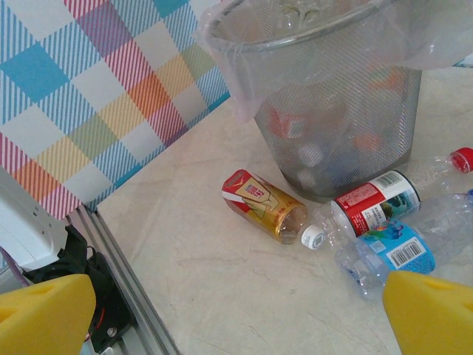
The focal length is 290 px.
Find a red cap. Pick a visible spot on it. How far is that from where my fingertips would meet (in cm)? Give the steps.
Where the fingertips would meet: pixel (237, 288), depth ≈ 9.3 cm
Red cap: pixel (462, 158), depth ≈ 38.0 cm
Ahead = object depth - fingertip depth = 38.0 - 9.3 = 28.7 cm
Right of the fingertips ≈ 30.1 cm
Down from the fingertips ≈ -6.1 cm
Straight-line distance = √(ahead² + right² + down²) = √(28.7² + 30.1² + (-6.1)²) = 42.0 cm
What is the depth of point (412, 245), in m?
0.306
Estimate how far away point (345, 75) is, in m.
0.298
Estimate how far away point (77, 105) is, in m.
0.658
